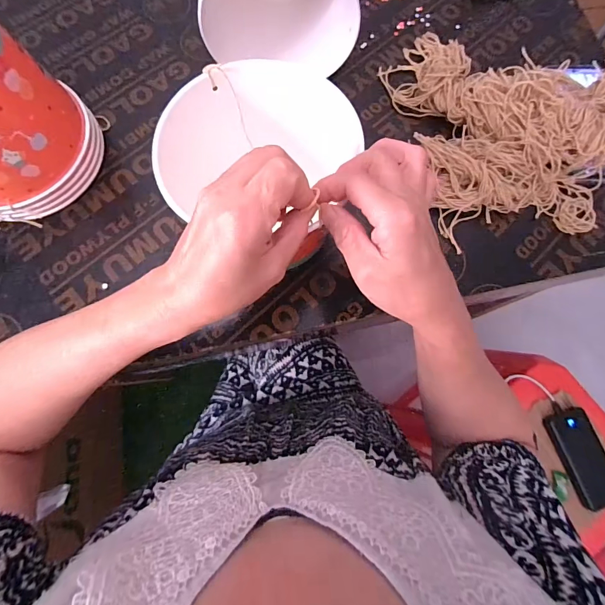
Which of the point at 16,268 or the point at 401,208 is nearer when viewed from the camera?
the point at 401,208

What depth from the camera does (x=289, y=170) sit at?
0.674 feet

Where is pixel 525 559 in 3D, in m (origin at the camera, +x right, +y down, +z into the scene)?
(0.132, 0.149, 0.228)

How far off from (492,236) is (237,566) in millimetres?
392

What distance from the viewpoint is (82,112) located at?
0.400 meters

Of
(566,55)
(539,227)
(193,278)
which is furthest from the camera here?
(566,55)

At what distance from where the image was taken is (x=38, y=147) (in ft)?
1.150

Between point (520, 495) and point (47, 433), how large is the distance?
0.343m

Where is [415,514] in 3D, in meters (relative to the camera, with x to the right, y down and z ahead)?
(0.078, 0.142, 0.264)

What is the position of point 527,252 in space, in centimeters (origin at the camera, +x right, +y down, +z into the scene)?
(25.6, -5.9, 40.7)

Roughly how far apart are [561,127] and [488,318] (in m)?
1.351

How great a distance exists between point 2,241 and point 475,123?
551mm

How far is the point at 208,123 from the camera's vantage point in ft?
1.012

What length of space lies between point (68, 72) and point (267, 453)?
1.696 feet

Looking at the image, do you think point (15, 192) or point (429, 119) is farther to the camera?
point (429, 119)

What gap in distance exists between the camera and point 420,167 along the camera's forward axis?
257mm

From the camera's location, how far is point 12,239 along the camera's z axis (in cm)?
40.9

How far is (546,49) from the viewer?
46.8 centimetres

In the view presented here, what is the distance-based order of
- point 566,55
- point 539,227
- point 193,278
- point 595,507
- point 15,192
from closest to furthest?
1. point 193,278
2. point 15,192
3. point 539,227
4. point 566,55
5. point 595,507

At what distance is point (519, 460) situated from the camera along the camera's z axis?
310 millimetres

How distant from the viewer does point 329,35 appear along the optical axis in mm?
412

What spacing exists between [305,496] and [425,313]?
0.156 meters

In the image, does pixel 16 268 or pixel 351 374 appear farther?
pixel 351 374
